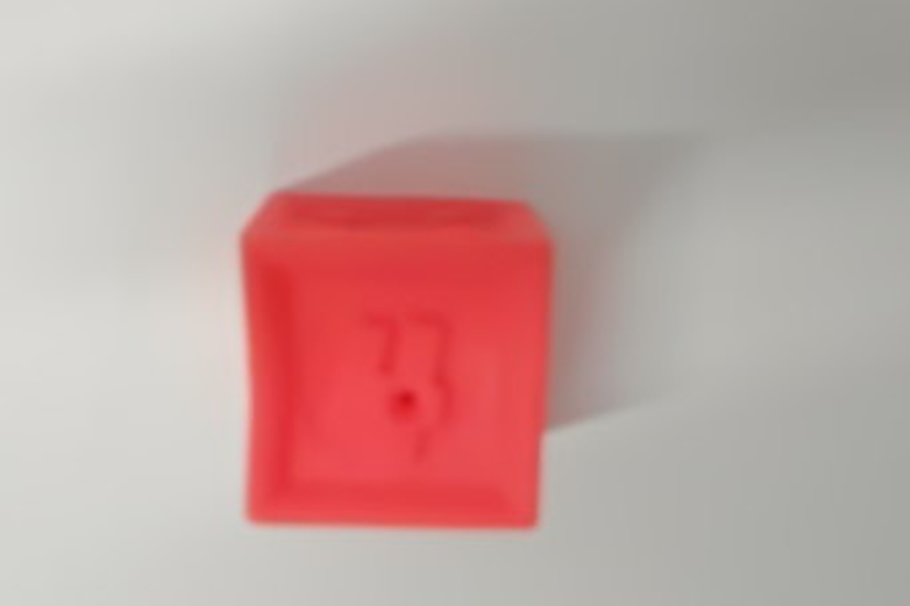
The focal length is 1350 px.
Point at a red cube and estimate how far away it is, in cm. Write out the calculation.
Location: (398, 311)
Edges: (251, 357), (545, 364)
Span in the image = sqrt((545 - 251)**2 + (364 - 357)**2) = 294 px
Actual span ~ 5.1 cm
Distance = focal length * actual span / span in the image = 1350 * 5.1 / 294 = 23.4 cm
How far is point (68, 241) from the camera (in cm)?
28.0
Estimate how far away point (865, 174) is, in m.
0.28
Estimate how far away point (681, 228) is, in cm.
28.0
